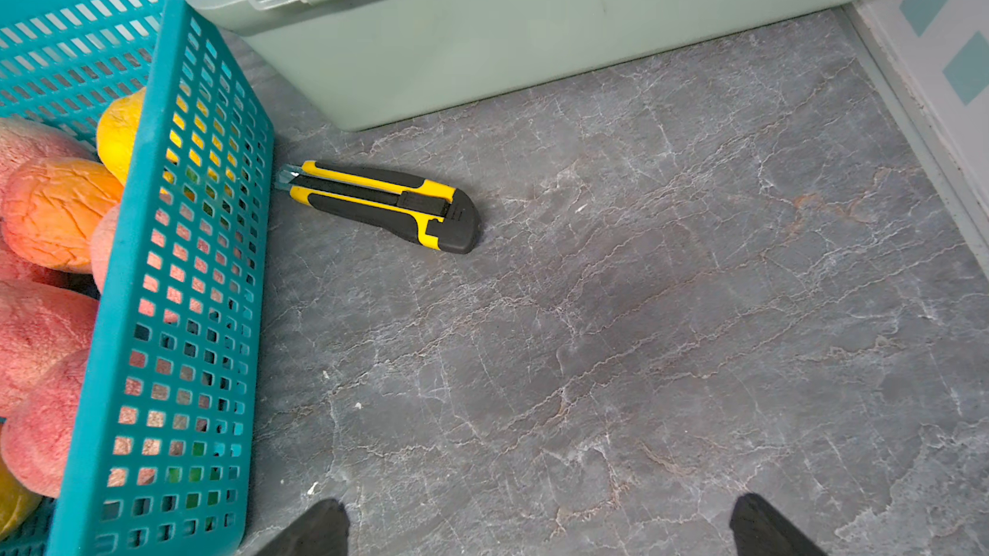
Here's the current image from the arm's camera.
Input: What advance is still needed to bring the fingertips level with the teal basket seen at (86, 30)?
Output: 234 mm.
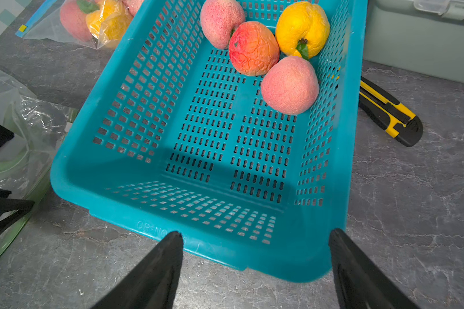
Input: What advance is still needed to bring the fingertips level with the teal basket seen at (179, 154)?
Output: 180 mm.
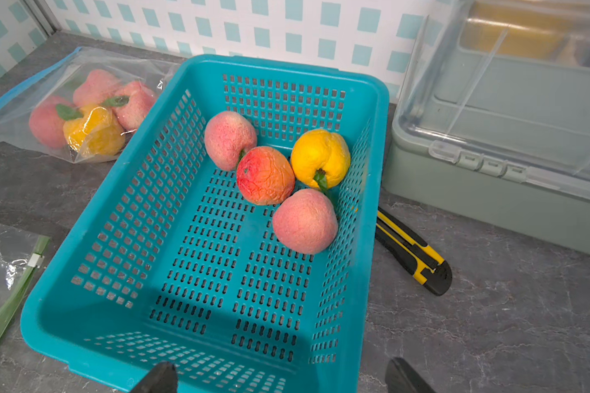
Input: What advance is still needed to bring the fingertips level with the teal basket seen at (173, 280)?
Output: 210 mm.
